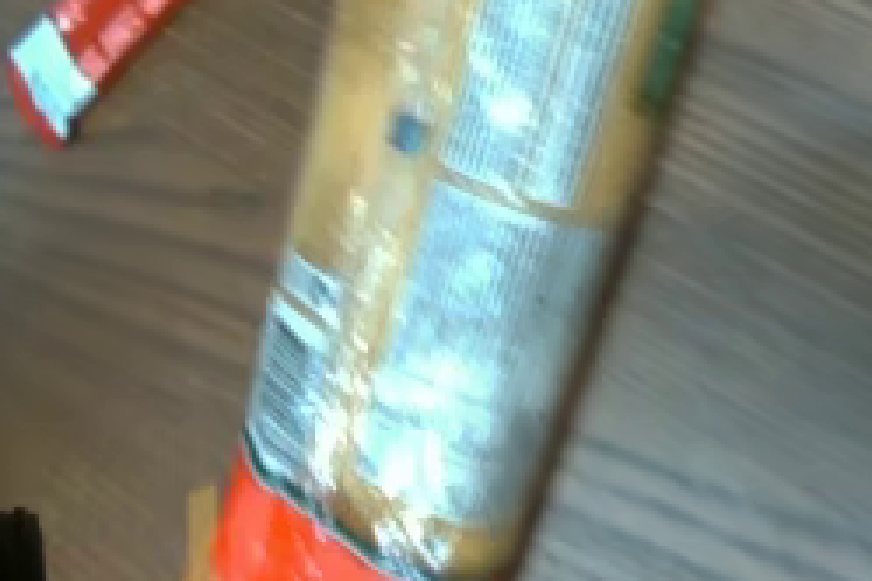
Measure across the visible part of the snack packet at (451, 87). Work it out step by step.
True size ≈ 7.9 cm
Edges: (335, 48), (650, 155)
Apparent size = √((650 - 335)² + (155 - 48)²) = 333 px
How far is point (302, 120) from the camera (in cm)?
31.4
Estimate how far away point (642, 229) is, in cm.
27.2
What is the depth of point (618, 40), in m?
0.24
